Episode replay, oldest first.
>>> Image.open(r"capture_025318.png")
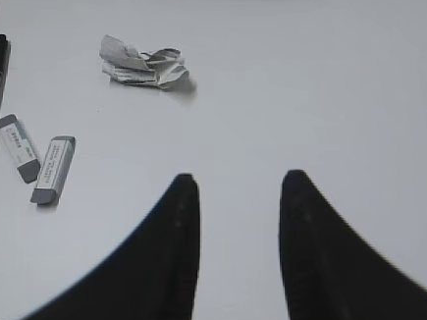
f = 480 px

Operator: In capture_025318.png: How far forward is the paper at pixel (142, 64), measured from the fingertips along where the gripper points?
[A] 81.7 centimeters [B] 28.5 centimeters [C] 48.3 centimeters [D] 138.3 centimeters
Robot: B
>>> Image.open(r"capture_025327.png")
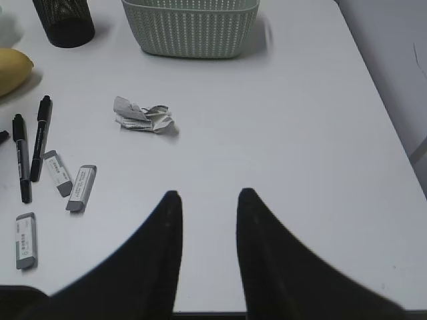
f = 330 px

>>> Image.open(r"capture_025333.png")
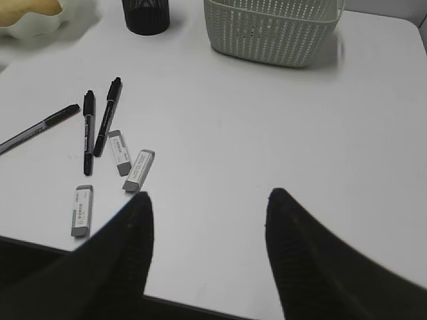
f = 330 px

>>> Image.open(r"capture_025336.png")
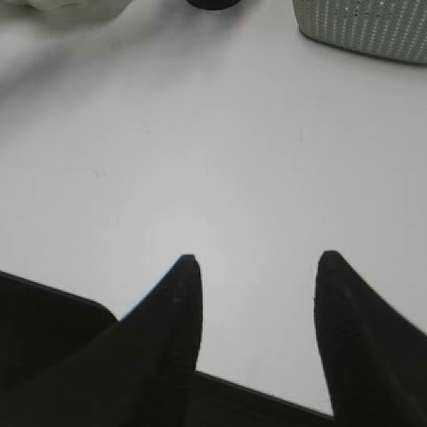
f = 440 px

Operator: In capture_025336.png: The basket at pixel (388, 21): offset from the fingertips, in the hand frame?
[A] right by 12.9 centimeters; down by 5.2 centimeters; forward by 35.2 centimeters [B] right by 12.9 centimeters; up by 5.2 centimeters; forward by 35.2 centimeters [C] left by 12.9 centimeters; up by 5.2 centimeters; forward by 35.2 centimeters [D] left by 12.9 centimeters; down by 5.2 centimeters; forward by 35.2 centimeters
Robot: B
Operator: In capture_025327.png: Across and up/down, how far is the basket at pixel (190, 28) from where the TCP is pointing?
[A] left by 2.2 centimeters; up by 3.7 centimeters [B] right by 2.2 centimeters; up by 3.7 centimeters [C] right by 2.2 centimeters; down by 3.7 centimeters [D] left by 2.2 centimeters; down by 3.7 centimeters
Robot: A
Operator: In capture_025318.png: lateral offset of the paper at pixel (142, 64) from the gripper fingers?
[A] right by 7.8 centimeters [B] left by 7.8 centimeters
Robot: B
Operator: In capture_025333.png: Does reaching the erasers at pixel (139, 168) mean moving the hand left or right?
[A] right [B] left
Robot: B
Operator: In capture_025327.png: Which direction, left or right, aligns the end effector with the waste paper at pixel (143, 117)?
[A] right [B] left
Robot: B
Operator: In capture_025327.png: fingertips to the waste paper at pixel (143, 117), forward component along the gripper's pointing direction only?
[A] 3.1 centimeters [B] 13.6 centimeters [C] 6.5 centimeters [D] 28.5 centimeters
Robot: D
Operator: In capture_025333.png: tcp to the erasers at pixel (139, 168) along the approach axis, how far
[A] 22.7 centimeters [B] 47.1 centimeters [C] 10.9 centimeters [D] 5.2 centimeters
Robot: A
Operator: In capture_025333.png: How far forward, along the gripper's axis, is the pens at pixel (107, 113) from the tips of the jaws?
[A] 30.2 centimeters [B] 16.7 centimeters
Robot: A
